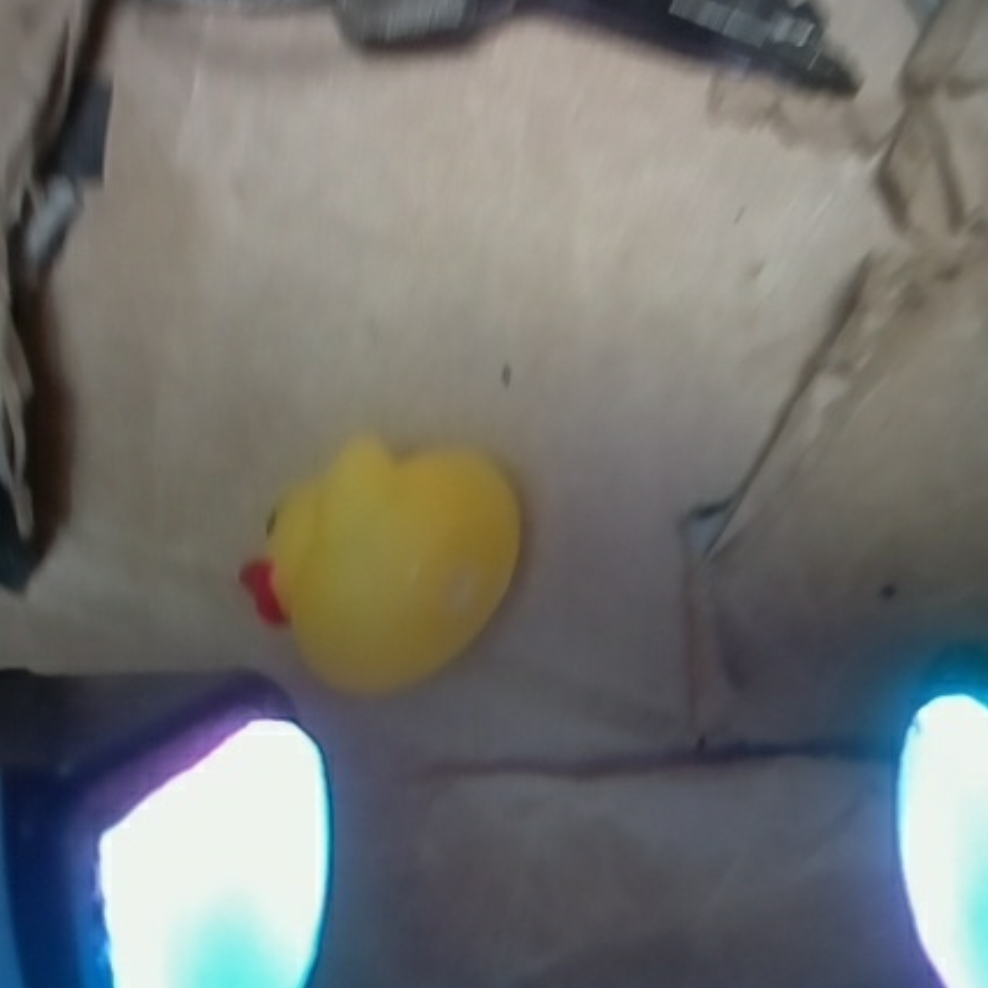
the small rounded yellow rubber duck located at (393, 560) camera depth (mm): 89
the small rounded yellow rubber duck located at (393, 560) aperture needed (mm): 33
